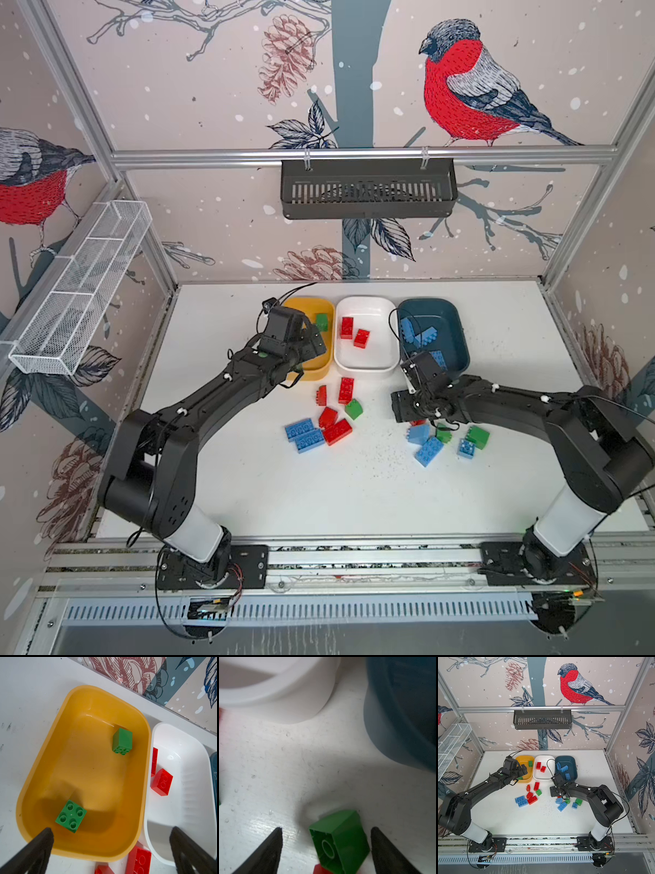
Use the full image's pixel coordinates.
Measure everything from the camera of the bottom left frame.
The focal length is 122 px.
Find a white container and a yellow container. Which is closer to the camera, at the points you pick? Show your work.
White container: pixel (182, 807), depth ≈ 29.4 cm
Yellow container: pixel (69, 732), depth ≈ 24.4 cm
Depths: 24.4 < 29.4
Answer: yellow container
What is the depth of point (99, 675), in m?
0.325
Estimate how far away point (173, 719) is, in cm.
38.5
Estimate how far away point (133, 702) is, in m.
0.341
